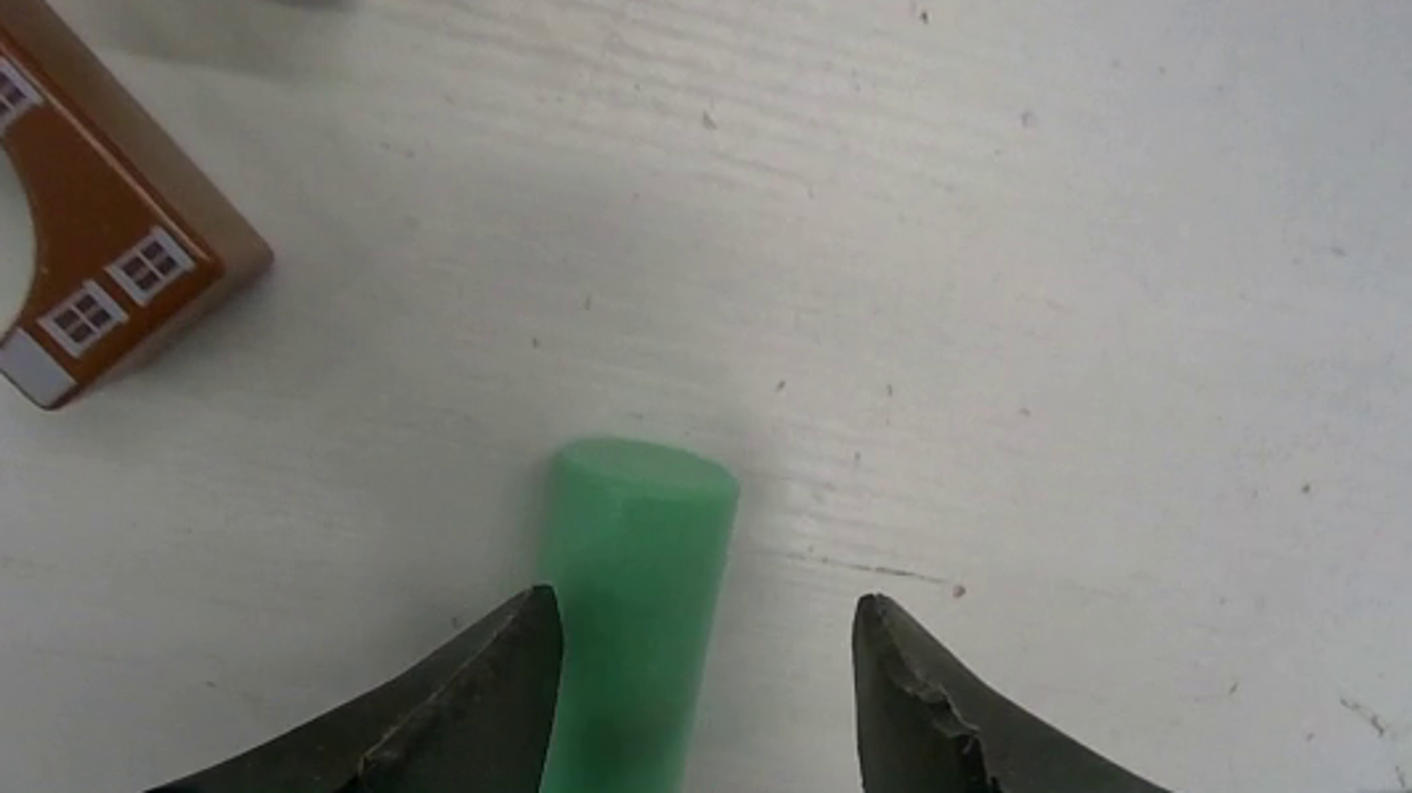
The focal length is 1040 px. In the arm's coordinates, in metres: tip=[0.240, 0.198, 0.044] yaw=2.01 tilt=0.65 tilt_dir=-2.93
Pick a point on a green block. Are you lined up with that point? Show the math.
Green block: at (630, 624)
Spot straight below the gripper: (693, 589)
Offset right in the picture ≈ -0.010 m
Offset up in the picture ≈ -0.004 m
Picture right, in the arm's axes = (cos(yaw), sin(yaw)) = (cos(2.01), sin(2.01)) = (-0.425, 0.905)
Picture up, in the arm's axes = (-sin(yaw), cos(yaw)) = (-0.905, -0.425)
Move = offset right × picture right + offset up × picture up = -0.010 × (-0.425, 0.905) + (-0.004) × (-0.905, -0.425) = (0.008, -0.007) m
New position = tip + move = (0.240, 0.198) + (0.008, -0.007) = (0.248, 0.191) m
Length of the move = √(0.008² + (-0.007)²) = 0.011 m
Lined up (within 0.02 m)? 0.011 < 0.02, so yes
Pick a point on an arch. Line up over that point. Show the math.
Arch: at (70, 200)
Spot straight below the gripper: (693, 589)
Offset right in the picture ≈ -0.076 m
Offset up in the picture ≈ 0.058 m
Picture right, in the arm's axes = (cos(yaw), sin(yaw)) = (cos(2.01), sin(2.01)) = (-0.425, 0.905)
Picture up, in the arm's axes = (-sin(yaw), cos(yaw)) = (-0.905, -0.425)
Move = offset right × picture right + offset up × picture up = -0.076 × (-0.425, 0.905) + 0.058 × (-0.905, -0.425) = (-0.020, -0.093) m
New position = tip + move = (0.240, 0.198) + (-0.020, -0.093) = (0.220, 0.105) m
Length of the move = √((-0.020)² + (-0.093)²) = 0.095 m
Lined up before the move (within 0.02 m)? 0.095 ≥ 0.02, so no
